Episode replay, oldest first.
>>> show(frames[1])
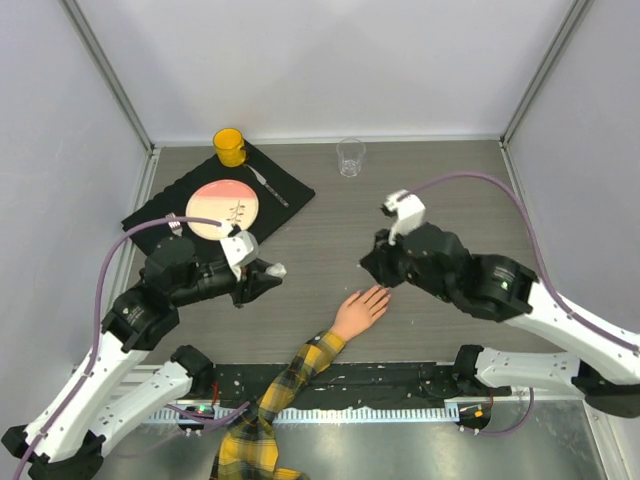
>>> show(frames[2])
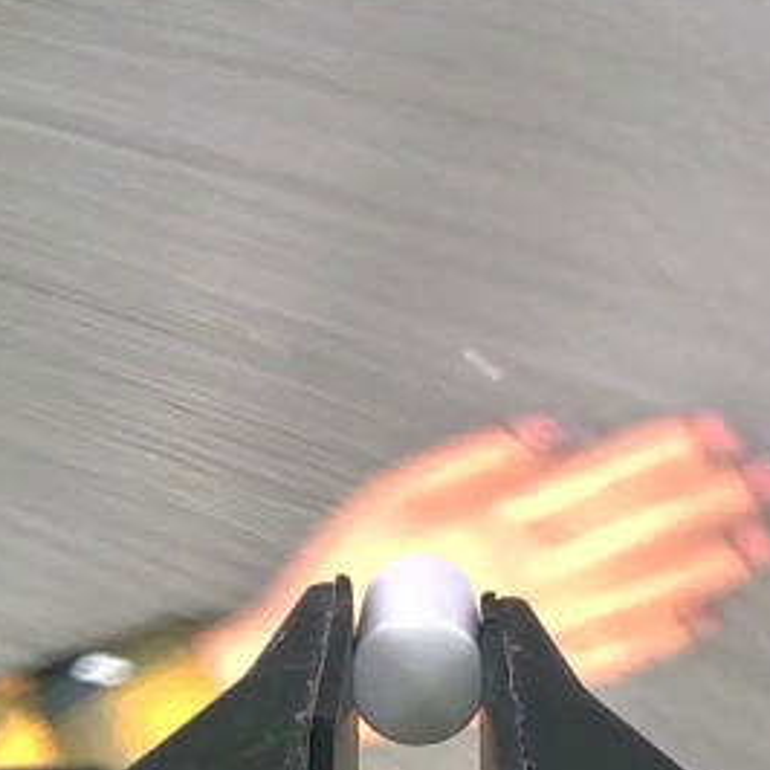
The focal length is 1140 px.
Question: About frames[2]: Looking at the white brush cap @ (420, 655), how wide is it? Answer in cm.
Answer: It measures about 1.3 centimeters.

